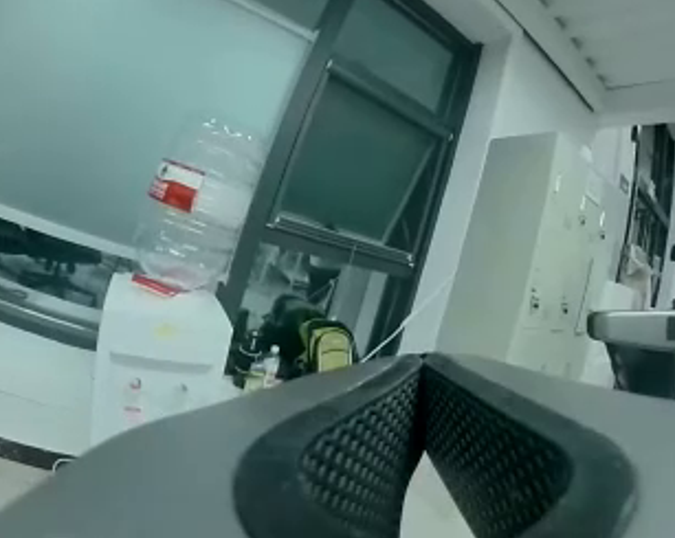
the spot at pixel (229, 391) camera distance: 1.409m
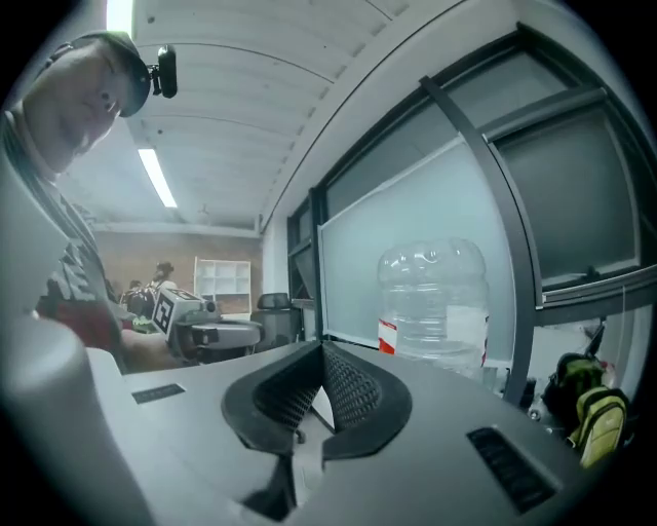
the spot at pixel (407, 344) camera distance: 0.244m
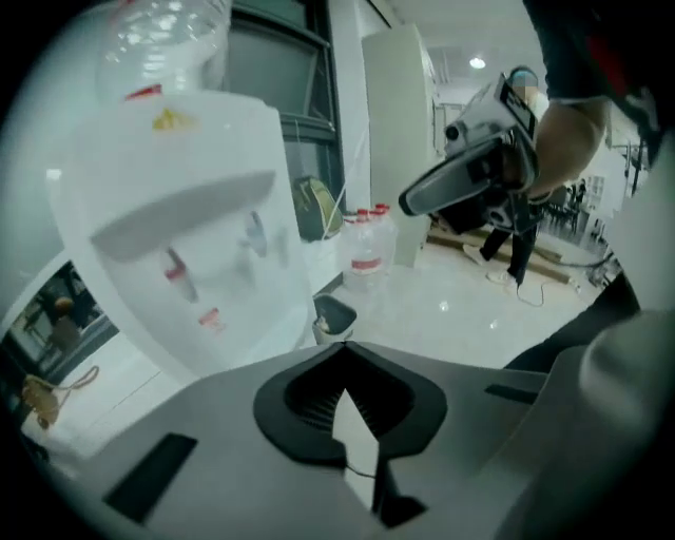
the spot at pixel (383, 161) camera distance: 1.012m
